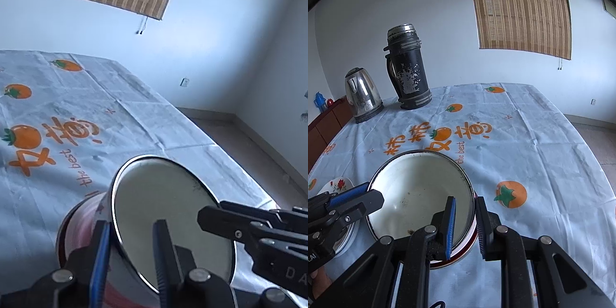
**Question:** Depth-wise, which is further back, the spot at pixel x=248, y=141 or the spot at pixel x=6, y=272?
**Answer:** For the spot at pixel x=248, y=141 versus the spot at pixel x=6, y=272, the deeper object is the spot at pixel x=248, y=141.

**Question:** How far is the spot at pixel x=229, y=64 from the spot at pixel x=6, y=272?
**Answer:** distance from the spot at pixel x=229, y=64 to the spot at pixel x=6, y=272 is roughly 3003 millimetres

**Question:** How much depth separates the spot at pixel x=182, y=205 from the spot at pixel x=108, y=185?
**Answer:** Behind the spot at pixel x=182, y=205, at a greater camera distance, sits the spot at pixel x=108, y=185, by 123 millimetres.

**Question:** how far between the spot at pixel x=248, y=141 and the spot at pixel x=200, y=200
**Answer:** A string stretched from the spot at pixel x=248, y=141 to the spot at pixel x=200, y=200 would measure 3223 millimetres.

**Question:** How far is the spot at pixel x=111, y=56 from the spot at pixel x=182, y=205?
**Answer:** Straight-line distance, the spot at pixel x=111, y=56 to the spot at pixel x=182, y=205: 1952 millimetres.

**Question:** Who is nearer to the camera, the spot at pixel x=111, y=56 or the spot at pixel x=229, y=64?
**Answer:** For the spot at pixel x=111, y=56 versus the spot at pixel x=229, y=64, closer to the camera is the spot at pixel x=111, y=56.

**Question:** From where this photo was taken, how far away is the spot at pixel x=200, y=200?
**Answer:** The camera's distance to the spot at pixel x=200, y=200 comes out to 188 millimetres.

